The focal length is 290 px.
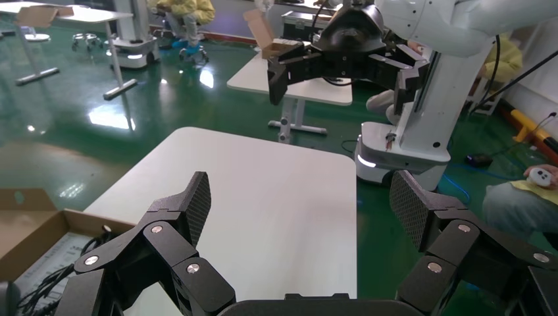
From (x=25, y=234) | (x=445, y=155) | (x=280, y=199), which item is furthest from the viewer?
(x=445, y=155)

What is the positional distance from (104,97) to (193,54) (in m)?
1.636

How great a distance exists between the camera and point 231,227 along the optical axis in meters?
0.626

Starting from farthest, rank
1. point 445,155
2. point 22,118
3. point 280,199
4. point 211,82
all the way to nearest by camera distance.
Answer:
1. point 211,82
2. point 22,118
3. point 445,155
4. point 280,199

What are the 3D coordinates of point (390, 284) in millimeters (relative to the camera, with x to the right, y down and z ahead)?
(568, 633, 1461)

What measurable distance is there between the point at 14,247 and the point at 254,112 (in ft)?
8.170

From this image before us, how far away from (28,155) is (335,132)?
8.019 feet

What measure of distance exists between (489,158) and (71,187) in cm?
325.8

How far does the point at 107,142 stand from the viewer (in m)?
2.259

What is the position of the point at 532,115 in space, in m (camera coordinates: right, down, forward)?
(2.706, -0.494, 3.043)

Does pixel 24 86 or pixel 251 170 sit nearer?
pixel 251 170

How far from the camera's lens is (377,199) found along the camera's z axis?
1.991 m

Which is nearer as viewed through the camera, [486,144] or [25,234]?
[25,234]

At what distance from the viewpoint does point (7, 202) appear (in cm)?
54.9

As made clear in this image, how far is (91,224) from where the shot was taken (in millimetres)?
560

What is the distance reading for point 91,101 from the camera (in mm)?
2842

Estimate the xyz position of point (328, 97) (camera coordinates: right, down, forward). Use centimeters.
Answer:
(22.6, -29.5, 132.2)

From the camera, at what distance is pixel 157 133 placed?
2.413 metres

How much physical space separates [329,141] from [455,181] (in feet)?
3.492

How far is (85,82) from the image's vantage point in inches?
127.32

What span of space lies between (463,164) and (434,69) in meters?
1.423

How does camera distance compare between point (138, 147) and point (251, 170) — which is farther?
point (138, 147)

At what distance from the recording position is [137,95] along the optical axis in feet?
9.925
